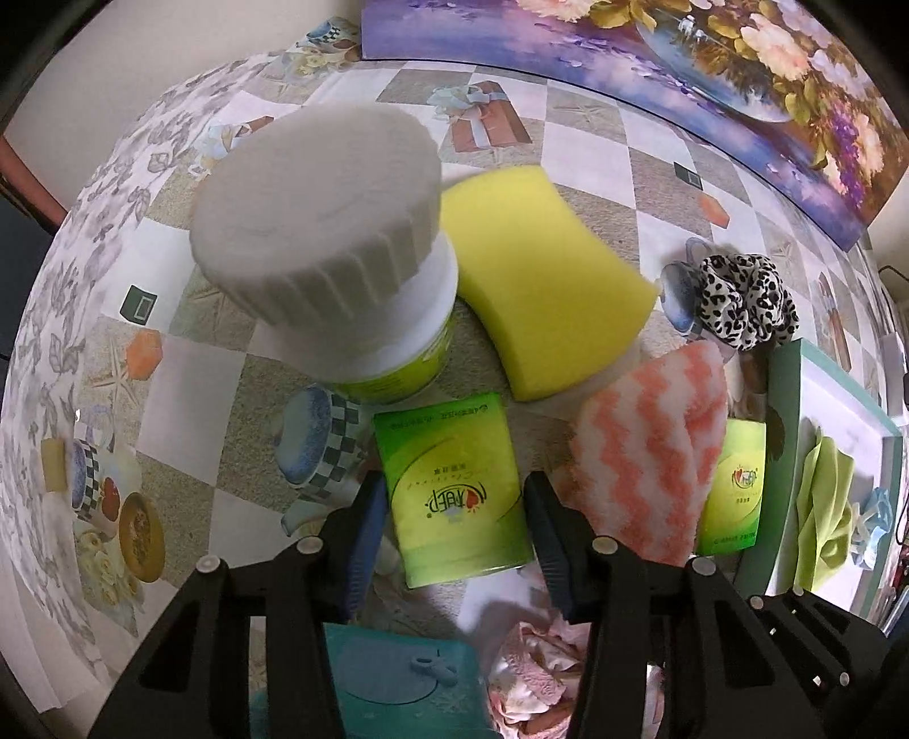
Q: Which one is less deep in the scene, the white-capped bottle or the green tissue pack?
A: The white-capped bottle.
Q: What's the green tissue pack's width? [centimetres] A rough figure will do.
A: 4 centimetres.
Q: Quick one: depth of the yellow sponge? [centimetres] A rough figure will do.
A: 12 centimetres.
